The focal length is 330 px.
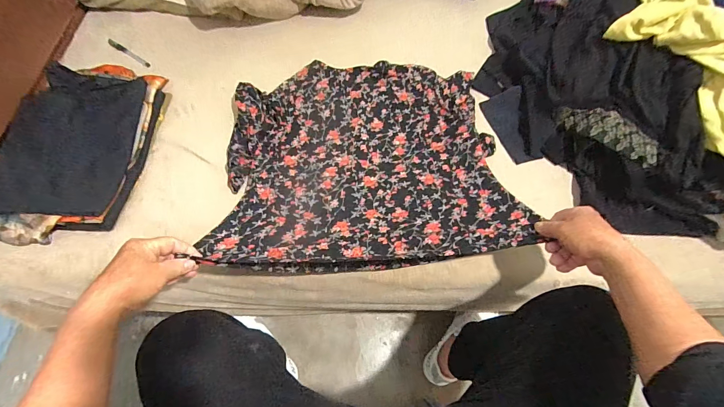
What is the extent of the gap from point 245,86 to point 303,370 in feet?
2.22

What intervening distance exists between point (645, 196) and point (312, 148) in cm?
64.1

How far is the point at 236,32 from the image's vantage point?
852 millimetres

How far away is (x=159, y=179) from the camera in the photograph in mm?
650

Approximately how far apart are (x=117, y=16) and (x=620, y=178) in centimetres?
120.5

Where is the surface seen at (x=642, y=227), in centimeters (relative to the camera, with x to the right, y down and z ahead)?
(55.1, 4.8, 65.8)

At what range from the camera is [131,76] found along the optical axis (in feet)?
2.37

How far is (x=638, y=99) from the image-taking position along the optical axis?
0.60m

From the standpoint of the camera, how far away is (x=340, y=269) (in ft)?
1.85

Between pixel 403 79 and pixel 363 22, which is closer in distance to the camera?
pixel 403 79

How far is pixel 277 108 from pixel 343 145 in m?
0.17

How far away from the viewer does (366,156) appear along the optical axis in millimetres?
677

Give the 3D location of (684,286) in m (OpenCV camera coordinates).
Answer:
(0.638, 0.164, 0.661)

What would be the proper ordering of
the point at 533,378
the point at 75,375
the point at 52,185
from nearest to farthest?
the point at 75,375, the point at 533,378, the point at 52,185

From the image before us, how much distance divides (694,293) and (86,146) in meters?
1.23

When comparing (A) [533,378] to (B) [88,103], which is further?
(B) [88,103]

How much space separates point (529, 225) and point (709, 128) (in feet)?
1.09

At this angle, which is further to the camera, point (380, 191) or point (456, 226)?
point (380, 191)

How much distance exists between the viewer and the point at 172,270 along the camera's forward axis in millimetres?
447

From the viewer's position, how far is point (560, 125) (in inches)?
26.61

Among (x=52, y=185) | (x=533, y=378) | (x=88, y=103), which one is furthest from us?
(x=88, y=103)

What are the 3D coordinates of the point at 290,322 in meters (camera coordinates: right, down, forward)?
(-0.186, 0.308, 0.869)

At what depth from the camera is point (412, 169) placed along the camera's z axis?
0.67 m
